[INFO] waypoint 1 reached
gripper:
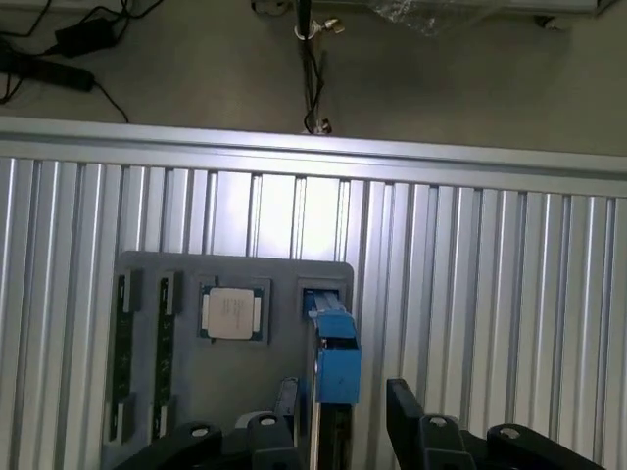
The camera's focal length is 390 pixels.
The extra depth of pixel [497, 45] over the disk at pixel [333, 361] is 104.0 centimetres.
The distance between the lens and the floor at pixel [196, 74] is 119.7 centimetres.
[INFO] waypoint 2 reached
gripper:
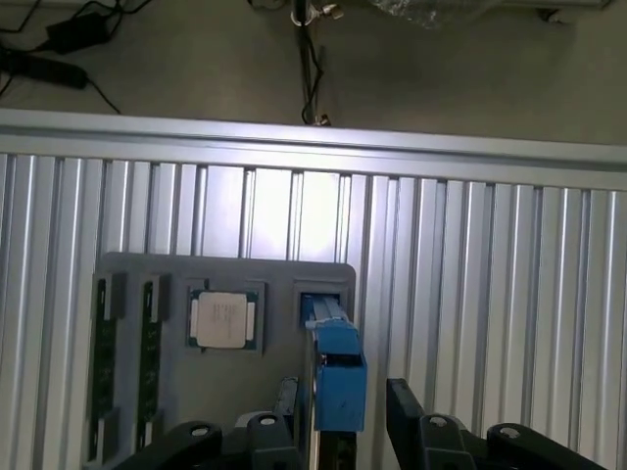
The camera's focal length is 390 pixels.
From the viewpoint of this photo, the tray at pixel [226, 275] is 30.4 centimetres away.
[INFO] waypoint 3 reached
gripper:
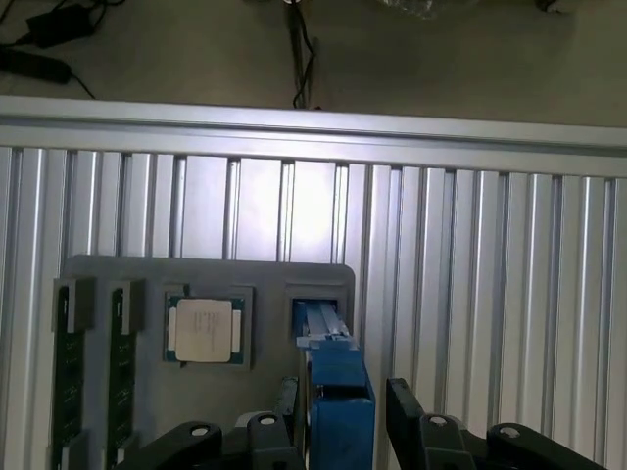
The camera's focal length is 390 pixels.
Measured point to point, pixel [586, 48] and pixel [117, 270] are 146.2 centimetres apart.
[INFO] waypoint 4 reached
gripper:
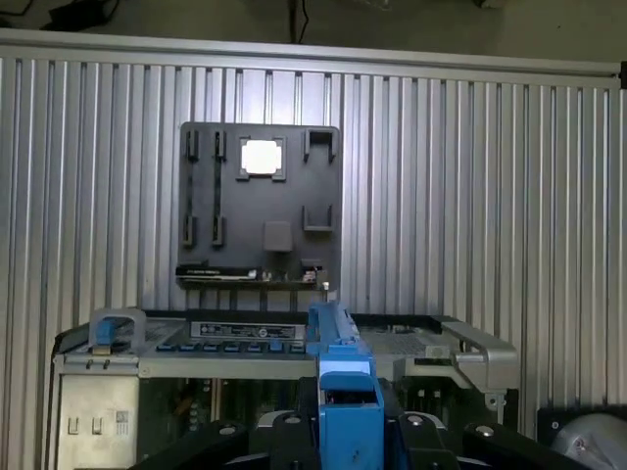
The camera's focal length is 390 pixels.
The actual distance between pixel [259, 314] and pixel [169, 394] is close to 13.8 centimetres.
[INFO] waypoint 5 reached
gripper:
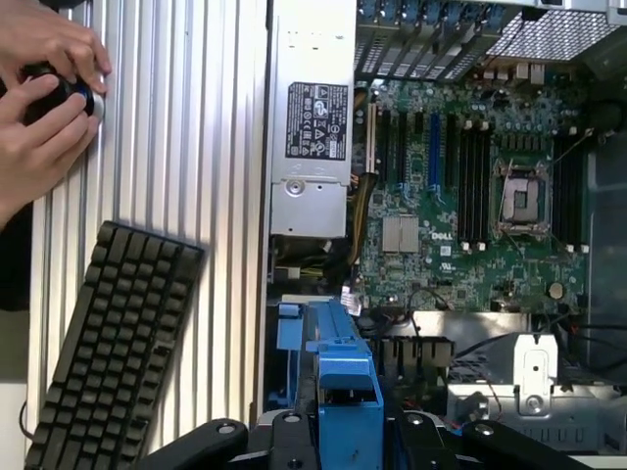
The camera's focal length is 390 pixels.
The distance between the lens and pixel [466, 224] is 47.6 centimetres.
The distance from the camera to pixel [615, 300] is 45.1 centimetres.
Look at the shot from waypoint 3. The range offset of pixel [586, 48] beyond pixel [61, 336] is 92.5 centimetres.
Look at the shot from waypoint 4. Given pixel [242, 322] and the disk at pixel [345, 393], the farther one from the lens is pixel [242, 322].
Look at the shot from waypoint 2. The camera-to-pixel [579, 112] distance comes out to 118.6 centimetres.
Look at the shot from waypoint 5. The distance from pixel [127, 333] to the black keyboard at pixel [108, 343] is 2.6 centimetres.
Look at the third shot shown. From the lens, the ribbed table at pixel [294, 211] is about 28.1 centimetres away.
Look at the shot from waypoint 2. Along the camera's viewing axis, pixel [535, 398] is 31.2 centimetres out.
